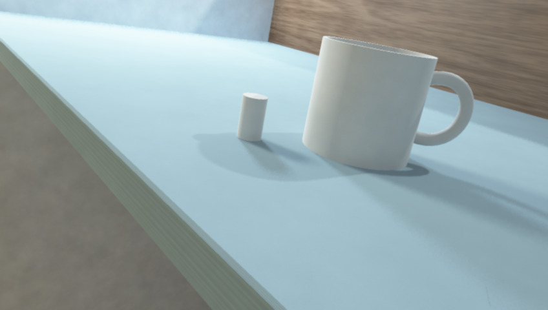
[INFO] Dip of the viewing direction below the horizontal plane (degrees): 19
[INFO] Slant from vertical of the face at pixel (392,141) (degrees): 0
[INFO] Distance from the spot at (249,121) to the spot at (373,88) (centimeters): 8.8
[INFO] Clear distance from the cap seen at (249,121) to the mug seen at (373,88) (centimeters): 3.4
